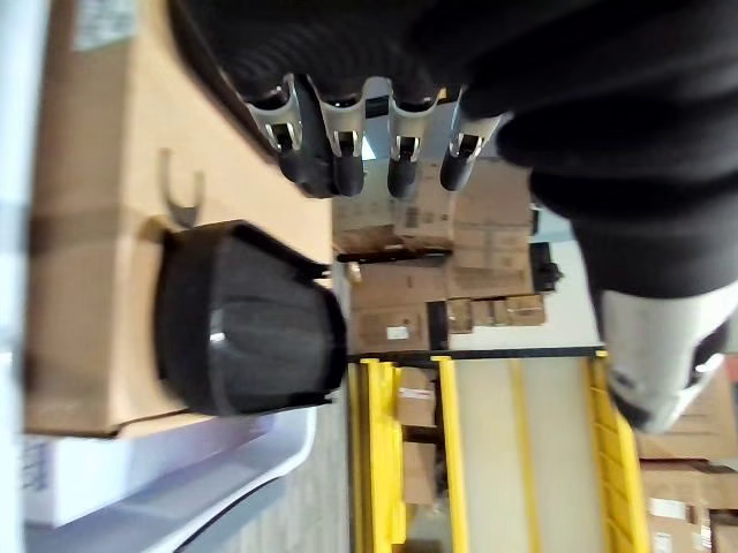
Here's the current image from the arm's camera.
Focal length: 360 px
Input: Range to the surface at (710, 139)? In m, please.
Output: About 0.081 metres.
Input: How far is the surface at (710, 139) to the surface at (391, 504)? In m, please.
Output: About 1.834 metres.
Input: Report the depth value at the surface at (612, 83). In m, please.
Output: About 0.081 metres.
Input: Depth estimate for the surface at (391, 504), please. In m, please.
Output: About 1.630 metres.
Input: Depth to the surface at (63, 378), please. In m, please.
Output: About 0.214 metres.
